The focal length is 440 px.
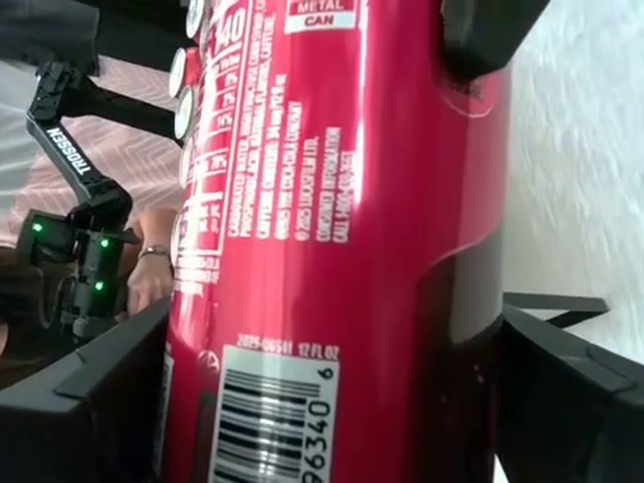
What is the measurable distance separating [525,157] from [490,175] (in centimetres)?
37.7

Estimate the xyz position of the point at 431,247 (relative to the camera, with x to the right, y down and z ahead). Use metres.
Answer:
(0.019, 0.001, 0.079)

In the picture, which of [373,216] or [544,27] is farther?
[544,27]

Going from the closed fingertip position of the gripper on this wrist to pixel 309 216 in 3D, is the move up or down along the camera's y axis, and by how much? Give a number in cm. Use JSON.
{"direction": "up", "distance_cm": 2.3}

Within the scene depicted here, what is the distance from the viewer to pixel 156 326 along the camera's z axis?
0.083 meters

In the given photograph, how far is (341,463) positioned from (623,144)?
0.383 metres

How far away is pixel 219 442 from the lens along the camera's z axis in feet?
0.244

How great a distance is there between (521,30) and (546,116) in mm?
377

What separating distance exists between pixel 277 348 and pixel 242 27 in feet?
0.200

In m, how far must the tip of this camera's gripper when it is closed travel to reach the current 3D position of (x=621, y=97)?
0.368

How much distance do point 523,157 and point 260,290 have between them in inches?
16.21

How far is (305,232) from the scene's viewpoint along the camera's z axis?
0.248ft

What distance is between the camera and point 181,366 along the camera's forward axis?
0.263 ft

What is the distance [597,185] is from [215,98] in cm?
37.2

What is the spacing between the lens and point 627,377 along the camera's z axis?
72 mm

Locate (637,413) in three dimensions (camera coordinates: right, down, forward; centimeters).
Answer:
(4.5, 2.5, 6.7)

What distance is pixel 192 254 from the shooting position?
0.084 meters

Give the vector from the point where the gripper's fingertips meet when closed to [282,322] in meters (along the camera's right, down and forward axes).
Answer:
(-0.007, -0.005, -0.035)

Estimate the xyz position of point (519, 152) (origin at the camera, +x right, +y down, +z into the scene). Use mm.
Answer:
(187, -85, 430)

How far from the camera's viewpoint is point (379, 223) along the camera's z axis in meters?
0.076

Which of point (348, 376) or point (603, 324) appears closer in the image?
point (348, 376)

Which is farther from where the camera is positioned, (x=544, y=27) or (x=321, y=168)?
(x=544, y=27)

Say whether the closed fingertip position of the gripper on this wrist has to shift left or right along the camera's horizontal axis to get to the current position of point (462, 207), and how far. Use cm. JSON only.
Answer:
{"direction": "right", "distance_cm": 2.5}

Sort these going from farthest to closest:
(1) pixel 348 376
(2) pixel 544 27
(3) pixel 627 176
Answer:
(2) pixel 544 27 → (3) pixel 627 176 → (1) pixel 348 376

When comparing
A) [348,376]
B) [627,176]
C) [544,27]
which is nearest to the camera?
[348,376]

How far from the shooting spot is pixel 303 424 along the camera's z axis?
0.072 m

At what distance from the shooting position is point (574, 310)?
37.4 cm
